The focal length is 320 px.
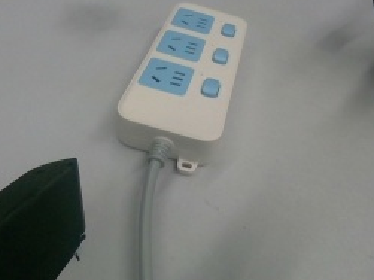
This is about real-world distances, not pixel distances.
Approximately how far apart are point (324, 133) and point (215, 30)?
12.8 centimetres

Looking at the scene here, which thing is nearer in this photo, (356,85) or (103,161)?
(103,161)

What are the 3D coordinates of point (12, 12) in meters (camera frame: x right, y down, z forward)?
(-0.161, -0.118, 0.311)

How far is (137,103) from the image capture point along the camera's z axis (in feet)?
0.70

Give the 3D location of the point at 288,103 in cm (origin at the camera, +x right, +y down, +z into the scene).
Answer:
(9.0, -3.2, 28.0)

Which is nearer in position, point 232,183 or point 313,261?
point 313,261

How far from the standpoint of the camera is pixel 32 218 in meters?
0.07

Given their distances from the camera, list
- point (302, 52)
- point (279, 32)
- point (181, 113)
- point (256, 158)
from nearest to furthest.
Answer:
point (181, 113) < point (256, 158) < point (302, 52) < point (279, 32)

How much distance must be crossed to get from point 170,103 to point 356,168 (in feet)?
0.50

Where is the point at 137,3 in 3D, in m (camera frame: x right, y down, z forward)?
(-0.052, -0.146, 0.353)

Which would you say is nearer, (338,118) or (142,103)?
(142,103)

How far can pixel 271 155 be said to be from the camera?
9.36 inches

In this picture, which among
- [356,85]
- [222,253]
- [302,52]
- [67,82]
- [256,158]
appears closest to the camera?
[222,253]

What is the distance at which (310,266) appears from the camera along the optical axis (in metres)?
0.19

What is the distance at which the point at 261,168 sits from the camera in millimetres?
228

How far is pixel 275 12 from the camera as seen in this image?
38.5cm

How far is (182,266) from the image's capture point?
177 millimetres

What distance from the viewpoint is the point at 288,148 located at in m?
0.24

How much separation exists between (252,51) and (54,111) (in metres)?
0.20

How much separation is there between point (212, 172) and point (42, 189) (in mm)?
156

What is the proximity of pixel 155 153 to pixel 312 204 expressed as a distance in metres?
0.11

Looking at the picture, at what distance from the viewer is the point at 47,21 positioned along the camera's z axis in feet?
1.01

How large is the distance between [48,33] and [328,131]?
26.0 cm
